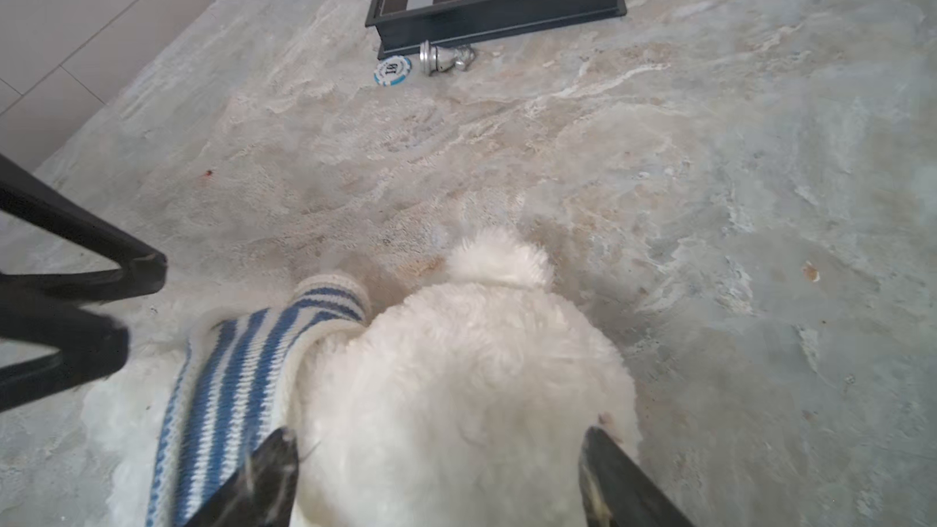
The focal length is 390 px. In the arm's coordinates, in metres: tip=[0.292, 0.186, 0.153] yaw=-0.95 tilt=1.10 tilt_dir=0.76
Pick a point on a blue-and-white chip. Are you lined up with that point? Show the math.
Blue-and-white chip: pixel (391, 70)
Going straight down, the gripper lands at: (459, 470)
Gap right in the image ≈ -0.072 m
Gap up in the image ≈ 0.349 m
Image right, in the arm's axes = (cos(yaw), sin(yaw)) = (cos(-0.95), sin(-0.95)) = (0.582, -0.813)
Image up, in the arm's axes = (-sin(yaw), cos(yaw)) = (0.813, 0.582)
Move = gap right * image right + gap up * image up = -0.072 * (0.582, -0.813) + 0.349 * (0.813, 0.582) = (0.242, 0.262) m
Goal = tip + move = (0.292, 0.186) + (0.242, 0.262) = (0.534, 0.448) m
Distance to move = sqrt(0.242^2 + 0.262^2) = 0.357 m
Lined up (within 0.02 m)? 0.357 >= 0.02, so no
